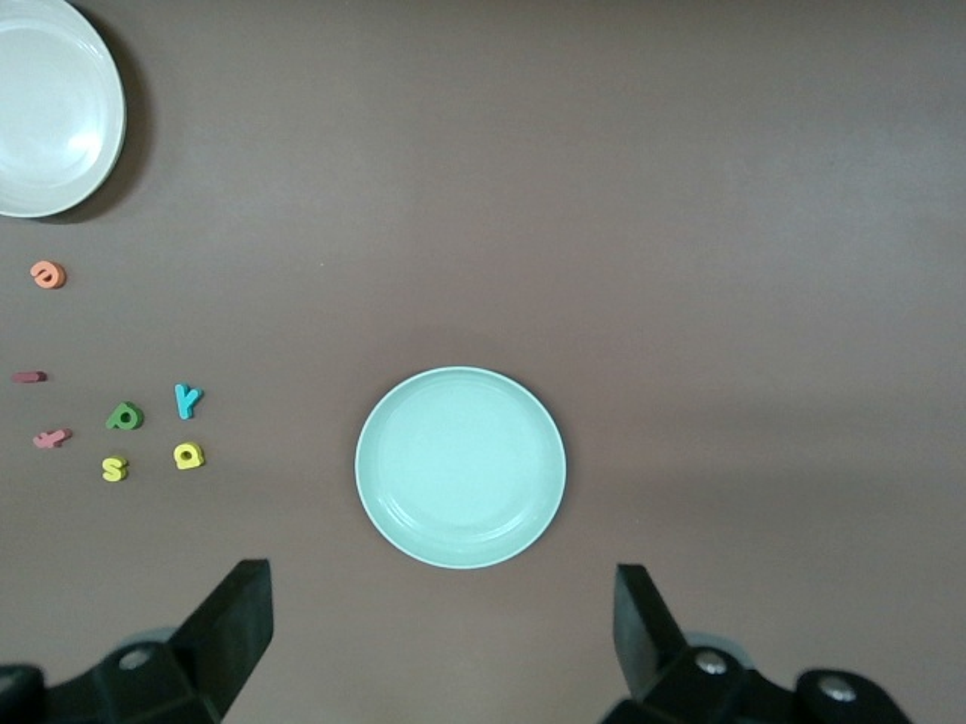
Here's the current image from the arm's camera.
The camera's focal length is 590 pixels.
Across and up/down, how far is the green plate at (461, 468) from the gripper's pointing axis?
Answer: Left: 1.0 cm; down: 8.7 cm.
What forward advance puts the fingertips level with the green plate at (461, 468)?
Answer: ~39.6 cm.
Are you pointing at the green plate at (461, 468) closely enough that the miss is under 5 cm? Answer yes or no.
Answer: No.
